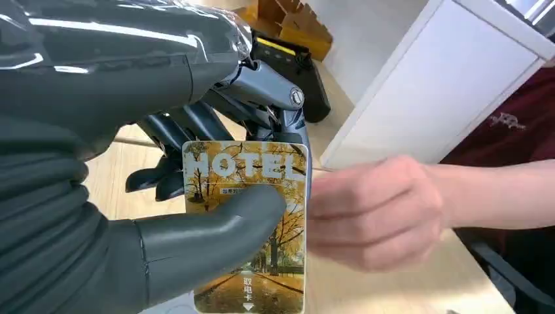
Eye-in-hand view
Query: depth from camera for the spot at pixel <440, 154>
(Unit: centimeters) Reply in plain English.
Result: Around 43.0cm.
